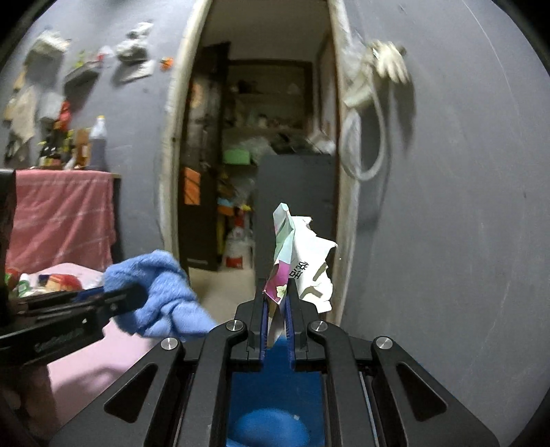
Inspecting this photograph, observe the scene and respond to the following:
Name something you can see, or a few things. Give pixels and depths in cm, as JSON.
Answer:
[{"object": "crumpled paper wrapper", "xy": [303, 264], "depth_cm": 13.2}]

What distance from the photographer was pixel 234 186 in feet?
6.31

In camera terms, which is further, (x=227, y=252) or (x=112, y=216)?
(x=227, y=252)

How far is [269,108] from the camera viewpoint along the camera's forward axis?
1898 mm

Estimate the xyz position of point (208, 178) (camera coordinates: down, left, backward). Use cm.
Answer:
(-38.2, 48.8, -152.2)

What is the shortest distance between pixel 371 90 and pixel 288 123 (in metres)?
1.50

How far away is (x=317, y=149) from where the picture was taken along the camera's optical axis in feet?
4.42

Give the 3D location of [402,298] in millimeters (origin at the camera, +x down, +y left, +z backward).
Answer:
(219, -411, -553)

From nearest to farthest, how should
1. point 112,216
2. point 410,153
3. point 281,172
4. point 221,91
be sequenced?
1. point 410,153
2. point 112,216
3. point 281,172
4. point 221,91

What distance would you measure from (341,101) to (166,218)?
860 millimetres

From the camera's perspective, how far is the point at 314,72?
170.4 centimetres

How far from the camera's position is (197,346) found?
69mm

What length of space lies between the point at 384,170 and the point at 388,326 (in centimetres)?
56.9

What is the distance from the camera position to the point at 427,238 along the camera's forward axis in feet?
1.52

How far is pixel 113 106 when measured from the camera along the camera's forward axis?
0.64 m

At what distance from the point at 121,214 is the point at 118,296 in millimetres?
838

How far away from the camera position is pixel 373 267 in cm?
77.4

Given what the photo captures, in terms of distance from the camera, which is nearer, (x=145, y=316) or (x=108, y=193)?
(x=145, y=316)
